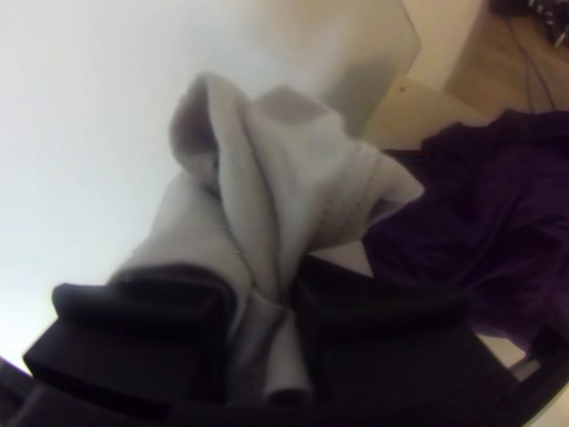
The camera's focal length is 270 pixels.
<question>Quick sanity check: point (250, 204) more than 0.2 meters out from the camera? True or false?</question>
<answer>false</answer>
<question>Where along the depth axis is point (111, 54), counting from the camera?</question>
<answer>0.249 meters</answer>
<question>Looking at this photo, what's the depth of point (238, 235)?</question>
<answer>0.083 meters</answer>
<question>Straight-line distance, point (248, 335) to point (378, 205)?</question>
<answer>0.061 meters</answer>
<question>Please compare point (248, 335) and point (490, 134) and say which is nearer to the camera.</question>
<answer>point (248, 335)</answer>
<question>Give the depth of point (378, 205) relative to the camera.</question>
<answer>0.093 meters</answer>
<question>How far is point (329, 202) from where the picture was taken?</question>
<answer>0.090 meters</answer>
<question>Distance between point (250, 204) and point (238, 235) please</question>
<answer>0.011 meters</answer>
